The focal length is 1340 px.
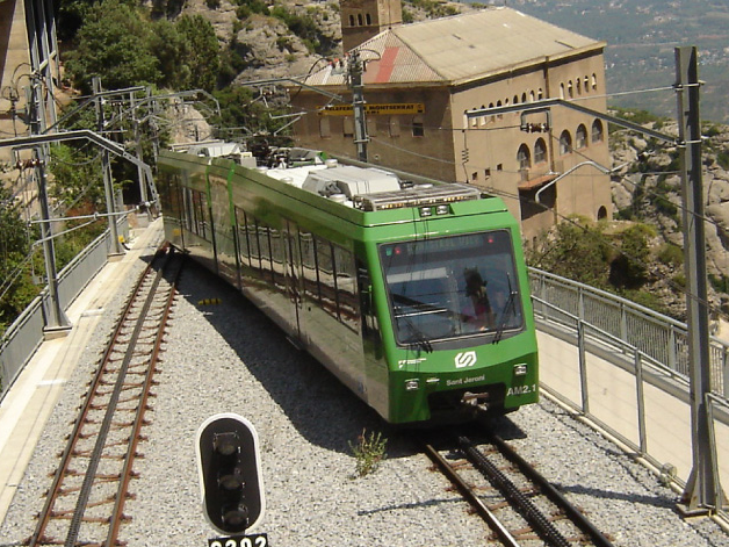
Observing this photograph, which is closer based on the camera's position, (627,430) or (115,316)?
(627,430)

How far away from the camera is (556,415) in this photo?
17059 millimetres

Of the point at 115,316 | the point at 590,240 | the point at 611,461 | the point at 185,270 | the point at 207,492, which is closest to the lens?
the point at 207,492

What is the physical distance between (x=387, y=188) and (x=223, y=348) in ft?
21.1

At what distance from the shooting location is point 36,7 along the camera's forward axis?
7563 cm

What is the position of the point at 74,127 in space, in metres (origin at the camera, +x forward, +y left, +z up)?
(55.55, 11.94, 6.03)

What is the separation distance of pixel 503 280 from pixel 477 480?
2.35 m

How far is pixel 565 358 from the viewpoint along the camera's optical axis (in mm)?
18496

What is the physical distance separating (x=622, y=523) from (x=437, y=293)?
140 inches

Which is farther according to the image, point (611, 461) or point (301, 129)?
point (301, 129)

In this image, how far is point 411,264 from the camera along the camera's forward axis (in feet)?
49.9

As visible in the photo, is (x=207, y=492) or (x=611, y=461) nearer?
(x=207, y=492)

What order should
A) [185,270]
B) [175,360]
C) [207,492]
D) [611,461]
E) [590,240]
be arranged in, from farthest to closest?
[590,240]
[185,270]
[175,360]
[611,461]
[207,492]

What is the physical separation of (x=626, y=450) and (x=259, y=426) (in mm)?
4888

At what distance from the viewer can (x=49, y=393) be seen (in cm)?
2165

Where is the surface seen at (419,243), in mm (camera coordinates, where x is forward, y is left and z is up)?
(15245, -630, 344)

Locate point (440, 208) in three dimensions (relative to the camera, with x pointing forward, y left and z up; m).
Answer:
(15.46, -0.88, 0.75)

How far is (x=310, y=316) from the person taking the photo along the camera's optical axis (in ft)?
60.1

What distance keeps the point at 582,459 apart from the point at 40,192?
16.1 m

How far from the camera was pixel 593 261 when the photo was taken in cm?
5507

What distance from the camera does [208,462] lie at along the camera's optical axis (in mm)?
8103

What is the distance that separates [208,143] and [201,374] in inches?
340

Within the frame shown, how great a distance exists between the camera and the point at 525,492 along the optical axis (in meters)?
14.0
